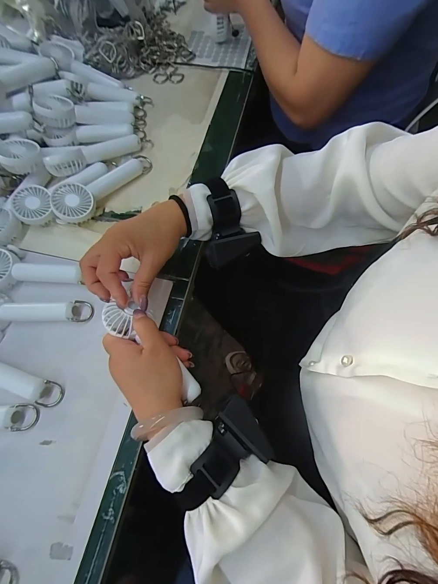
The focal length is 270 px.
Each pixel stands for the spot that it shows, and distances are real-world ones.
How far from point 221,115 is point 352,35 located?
22.1 centimetres

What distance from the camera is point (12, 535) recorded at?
283mm

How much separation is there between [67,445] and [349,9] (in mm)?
605

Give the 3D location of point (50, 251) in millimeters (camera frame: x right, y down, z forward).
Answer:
(-252, -61, 407)

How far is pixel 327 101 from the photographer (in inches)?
16.64

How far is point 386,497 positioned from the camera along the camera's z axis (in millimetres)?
167

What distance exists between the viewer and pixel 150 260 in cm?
29.8

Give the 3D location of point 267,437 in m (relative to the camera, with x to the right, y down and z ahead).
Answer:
(0.051, 0.152, 0.285)

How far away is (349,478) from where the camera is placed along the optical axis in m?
0.19

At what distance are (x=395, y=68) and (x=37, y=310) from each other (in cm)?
61.9

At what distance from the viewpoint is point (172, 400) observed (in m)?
0.26

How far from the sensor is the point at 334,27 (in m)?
0.34

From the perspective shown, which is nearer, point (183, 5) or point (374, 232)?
point (374, 232)

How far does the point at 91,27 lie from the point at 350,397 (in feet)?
2.45

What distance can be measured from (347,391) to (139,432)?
0.19 metres

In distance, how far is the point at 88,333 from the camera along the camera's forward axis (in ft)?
1.16

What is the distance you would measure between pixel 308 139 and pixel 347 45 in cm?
21.9

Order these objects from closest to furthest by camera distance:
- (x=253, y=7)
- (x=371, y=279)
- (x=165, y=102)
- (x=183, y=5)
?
(x=371, y=279) → (x=253, y=7) → (x=165, y=102) → (x=183, y=5)

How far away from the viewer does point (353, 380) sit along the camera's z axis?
0.22 meters

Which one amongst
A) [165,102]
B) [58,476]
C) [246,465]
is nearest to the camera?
[246,465]

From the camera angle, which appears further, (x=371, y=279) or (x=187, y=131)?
(x=187, y=131)

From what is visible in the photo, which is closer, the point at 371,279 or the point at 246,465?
the point at 371,279

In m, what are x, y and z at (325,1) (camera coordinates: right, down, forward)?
(0.131, -0.357, 0.335)
